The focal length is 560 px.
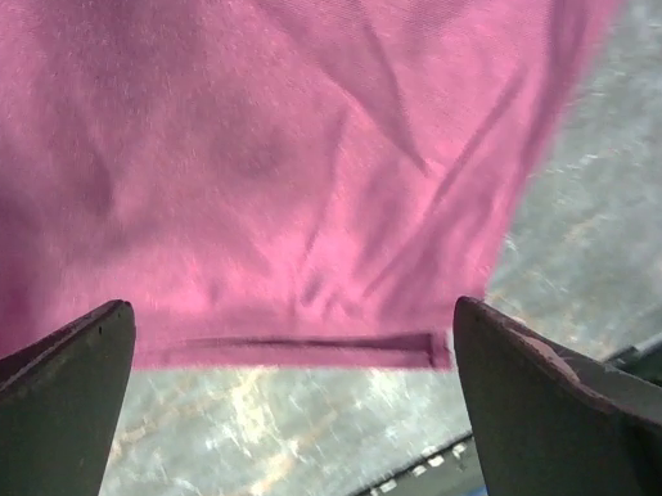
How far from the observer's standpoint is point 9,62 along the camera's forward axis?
4.97 inches

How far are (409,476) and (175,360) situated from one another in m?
0.184

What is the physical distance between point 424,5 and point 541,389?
0.422 feet

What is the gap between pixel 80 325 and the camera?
117 millimetres

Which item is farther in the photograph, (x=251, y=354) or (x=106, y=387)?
(x=251, y=354)

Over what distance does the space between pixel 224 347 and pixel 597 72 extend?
0.187 metres

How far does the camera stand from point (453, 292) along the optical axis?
0.827 feet

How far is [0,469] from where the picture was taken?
0.079 metres

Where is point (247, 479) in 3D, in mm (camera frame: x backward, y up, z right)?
(-248, -104, -38)

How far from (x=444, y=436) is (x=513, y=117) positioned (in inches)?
7.26

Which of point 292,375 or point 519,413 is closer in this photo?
point 519,413

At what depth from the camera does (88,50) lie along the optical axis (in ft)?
0.438

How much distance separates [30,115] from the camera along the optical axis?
0.133 m

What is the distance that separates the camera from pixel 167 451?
21.5 cm

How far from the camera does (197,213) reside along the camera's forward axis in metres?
0.171

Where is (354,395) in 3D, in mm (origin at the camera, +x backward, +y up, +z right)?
(-257, -68, 10)

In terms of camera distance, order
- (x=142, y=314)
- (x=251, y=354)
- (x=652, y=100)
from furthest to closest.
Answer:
(x=652, y=100)
(x=251, y=354)
(x=142, y=314)

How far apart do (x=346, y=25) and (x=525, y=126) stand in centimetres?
9.7

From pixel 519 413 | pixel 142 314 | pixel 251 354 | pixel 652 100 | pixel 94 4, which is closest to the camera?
pixel 519 413

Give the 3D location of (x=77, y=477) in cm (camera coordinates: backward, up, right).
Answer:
(-10.7, -4.6, -5.0)

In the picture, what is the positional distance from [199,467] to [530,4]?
219 millimetres

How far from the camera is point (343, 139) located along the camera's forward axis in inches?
7.30

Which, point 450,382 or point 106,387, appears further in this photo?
point 450,382
